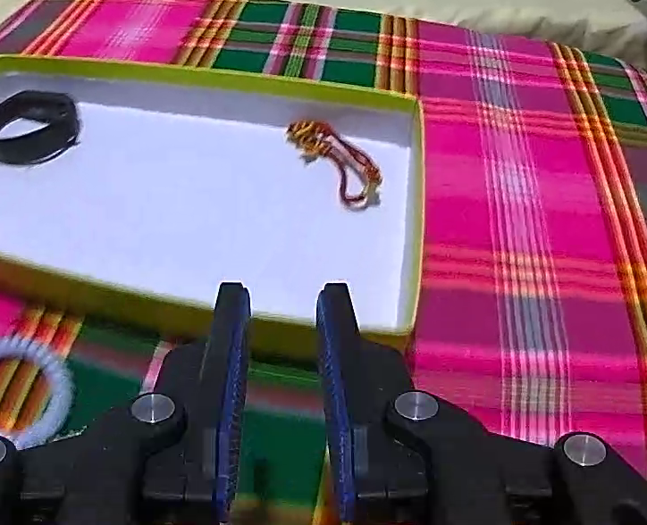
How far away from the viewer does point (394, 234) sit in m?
0.273

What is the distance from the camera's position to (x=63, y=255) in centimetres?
24.7

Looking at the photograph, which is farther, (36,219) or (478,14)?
(478,14)

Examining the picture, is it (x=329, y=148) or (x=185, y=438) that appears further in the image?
(x=329, y=148)

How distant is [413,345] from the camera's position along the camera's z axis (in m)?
0.235

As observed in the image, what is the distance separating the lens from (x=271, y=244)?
0.264 metres

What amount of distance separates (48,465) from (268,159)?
0.245 metres

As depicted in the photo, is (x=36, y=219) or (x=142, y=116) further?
(x=142, y=116)

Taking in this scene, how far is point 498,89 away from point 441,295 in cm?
18.7

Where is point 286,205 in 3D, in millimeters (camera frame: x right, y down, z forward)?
(-19, -29, 280)

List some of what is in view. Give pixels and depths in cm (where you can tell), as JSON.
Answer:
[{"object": "plaid cloth", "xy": [550, 208], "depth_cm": 29.1}, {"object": "black band", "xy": [29, 129]}, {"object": "white beaded bracelet", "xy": [14, 384]}]

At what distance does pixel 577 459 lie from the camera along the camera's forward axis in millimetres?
71

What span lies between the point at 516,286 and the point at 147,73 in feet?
0.787

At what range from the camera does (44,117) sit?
0.302 m

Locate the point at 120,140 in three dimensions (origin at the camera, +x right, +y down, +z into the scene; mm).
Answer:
(-120, -70, 302)

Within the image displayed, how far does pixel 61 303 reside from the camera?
226mm

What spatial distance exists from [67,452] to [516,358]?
201 millimetres

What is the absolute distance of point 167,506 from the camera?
0.068 metres
